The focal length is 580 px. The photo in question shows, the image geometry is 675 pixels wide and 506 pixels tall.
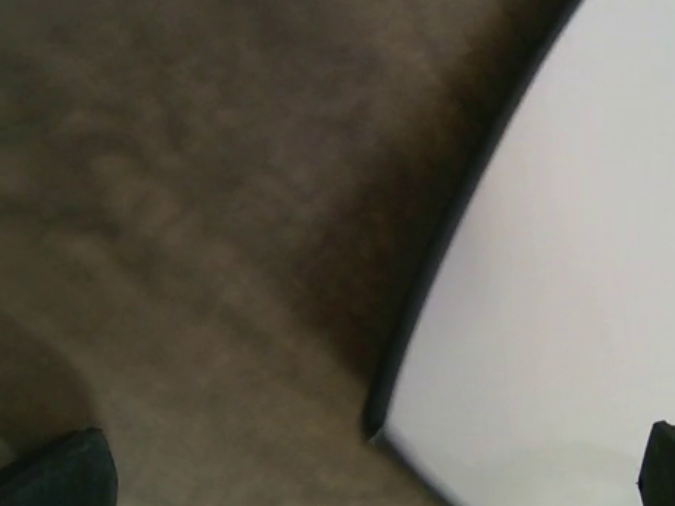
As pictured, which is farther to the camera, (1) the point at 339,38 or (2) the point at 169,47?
(1) the point at 339,38

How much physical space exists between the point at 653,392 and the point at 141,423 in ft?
0.621

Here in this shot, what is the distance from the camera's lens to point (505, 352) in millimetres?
158

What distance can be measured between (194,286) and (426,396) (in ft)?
0.207

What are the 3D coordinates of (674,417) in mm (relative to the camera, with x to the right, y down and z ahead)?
(136, 66, 222)

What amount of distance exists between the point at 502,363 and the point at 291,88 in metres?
0.093

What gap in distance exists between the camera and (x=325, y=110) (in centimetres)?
12.8

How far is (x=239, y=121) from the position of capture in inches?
4.56

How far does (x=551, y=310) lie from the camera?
0.170 metres

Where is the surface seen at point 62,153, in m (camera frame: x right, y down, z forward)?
(-0.045, -0.016, 0.097)

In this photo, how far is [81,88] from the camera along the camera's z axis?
98 millimetres

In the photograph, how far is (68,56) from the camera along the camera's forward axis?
97 millimetres

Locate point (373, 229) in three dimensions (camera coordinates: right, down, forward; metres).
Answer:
(0.009, -0.006, 0.138)

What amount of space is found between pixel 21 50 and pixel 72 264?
0.115 feet

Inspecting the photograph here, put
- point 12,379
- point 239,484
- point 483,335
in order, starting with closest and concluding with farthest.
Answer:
1. point 12,379
2. point 239,484
3. point 483,335

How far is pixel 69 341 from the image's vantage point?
100 mm

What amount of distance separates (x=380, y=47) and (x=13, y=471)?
110 mm

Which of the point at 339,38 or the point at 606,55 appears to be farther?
the point at 606,55

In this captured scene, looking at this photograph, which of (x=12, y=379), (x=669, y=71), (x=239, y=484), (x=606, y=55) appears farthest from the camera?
(x=669, y=71)

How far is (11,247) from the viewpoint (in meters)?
0.094

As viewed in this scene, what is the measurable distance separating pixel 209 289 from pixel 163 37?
47 millimetres

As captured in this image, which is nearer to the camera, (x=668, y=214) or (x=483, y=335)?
(x=483, y=335)

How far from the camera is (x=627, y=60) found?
186 millimetres
